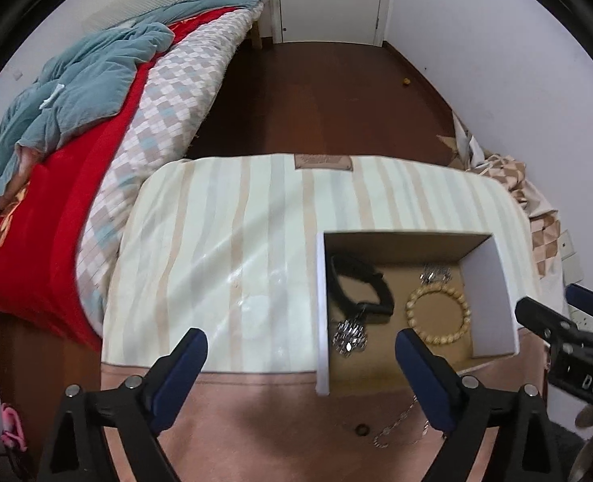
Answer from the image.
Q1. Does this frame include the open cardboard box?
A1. Yes.

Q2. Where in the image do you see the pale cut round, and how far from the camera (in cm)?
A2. Can't see any pale cut round.

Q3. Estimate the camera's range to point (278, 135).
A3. Approx. 98.9 cm.

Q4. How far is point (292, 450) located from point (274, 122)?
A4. Approx. 113.7 cm.

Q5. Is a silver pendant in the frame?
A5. Yes.

